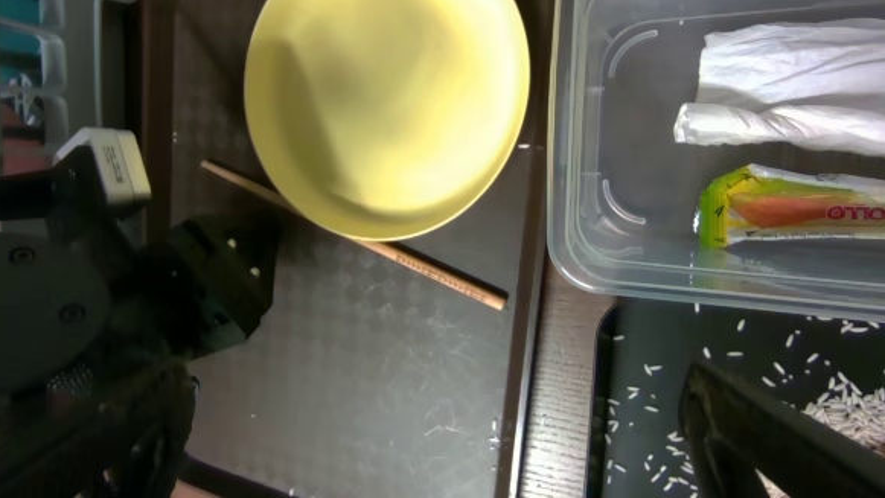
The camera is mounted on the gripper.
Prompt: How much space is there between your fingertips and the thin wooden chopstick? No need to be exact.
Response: around 228 mm

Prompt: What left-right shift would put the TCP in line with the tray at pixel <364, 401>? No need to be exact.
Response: left 46 mm

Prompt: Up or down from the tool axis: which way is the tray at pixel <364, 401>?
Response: down

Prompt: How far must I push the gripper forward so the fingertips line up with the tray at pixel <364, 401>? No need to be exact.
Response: around 185 mm

